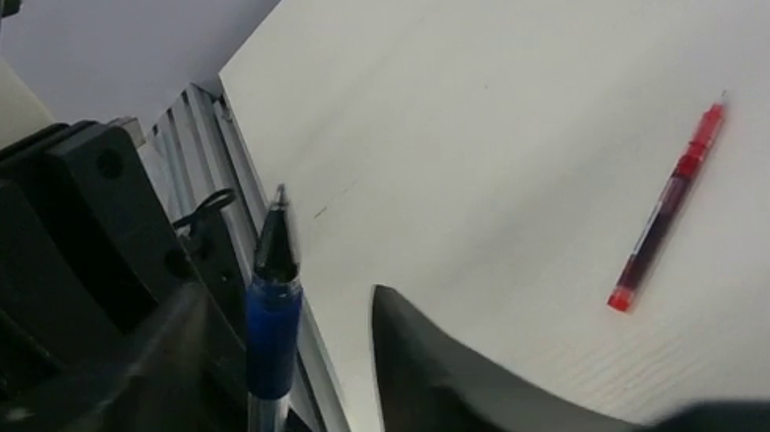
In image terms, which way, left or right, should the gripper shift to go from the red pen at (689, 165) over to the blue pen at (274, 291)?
Left
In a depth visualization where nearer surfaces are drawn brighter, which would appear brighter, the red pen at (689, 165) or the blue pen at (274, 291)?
The blue pen
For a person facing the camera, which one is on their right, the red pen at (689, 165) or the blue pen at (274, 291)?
The blue pen
